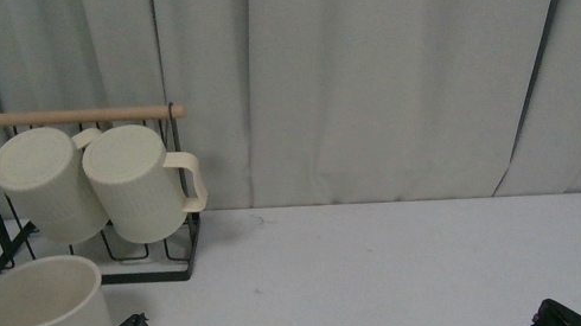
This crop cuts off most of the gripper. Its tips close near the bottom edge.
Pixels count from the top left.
(1) Is the cup at pixel (32,311) leftward or rightward of the gripper? Reply in plain English.
Solution: Left!
(2) Measured only along the gripper's pointing direction, how far away from the fingertips is the cup at pixel (32,311)? Report lengths in inches. Reply in plain English.
Solution: I'd say 9.3 inches.
